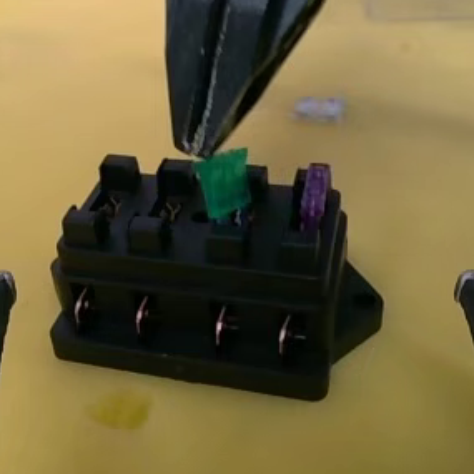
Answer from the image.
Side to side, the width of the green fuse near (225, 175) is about 10 millimetres.
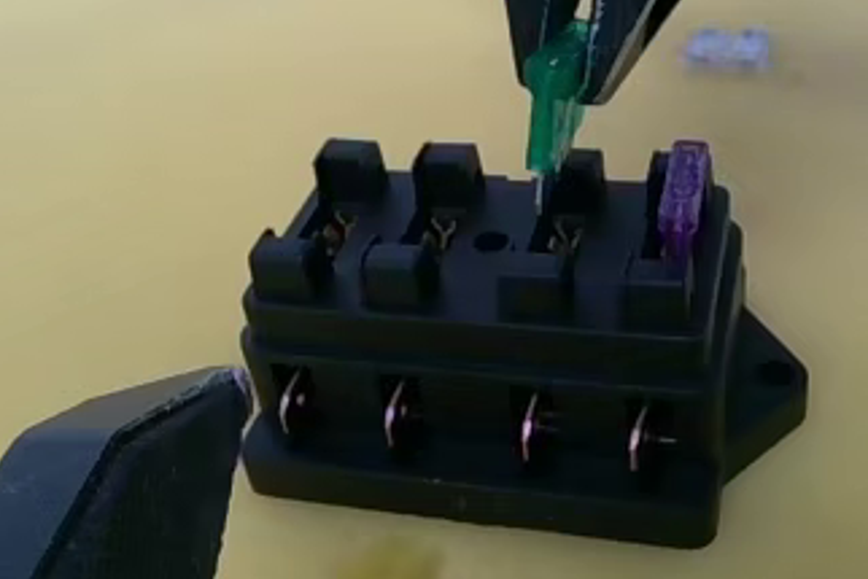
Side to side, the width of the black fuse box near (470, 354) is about 41 millimetres.
